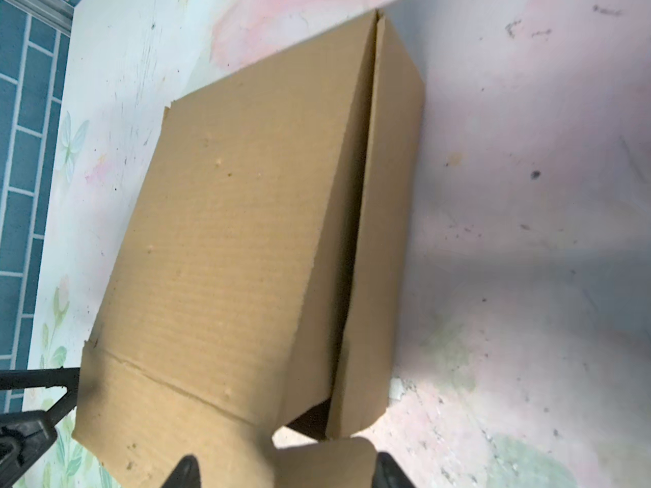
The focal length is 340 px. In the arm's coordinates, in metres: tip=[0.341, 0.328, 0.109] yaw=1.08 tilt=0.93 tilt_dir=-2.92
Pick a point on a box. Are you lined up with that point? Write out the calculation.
Box: pixel (246, 327)
Going straight down, the gripper lands at: (407, 417)
Error right in the picture ≈ -0.023 m
Error up in the picture ≈ 0.037 m
Picture right, in the arm's axes = (cos(yaw), sin(yaw)) = (cos(1.08), sin(1.08)) = (0.471, 0.882)
Picture up, in the arm's axes = (-sin(yaw), cos(yaw)) = (-0.882, 0.471)
Move = error right × picture right + error up × picture up = -0.023 × (0.471, 0.882) + 0.037 × (-0.882, 0.471) = (-0.043, -0.003) m
New position = tip + move = (0.341, 0.328) + (-0.043, -0.003) = (0.298, 0.325) m
Distance to move = √((-0.043)² + (-0.003)²) = 0.043 m
Lined up (within 0.02 m)? 0.043 ≥ 0.02, so no
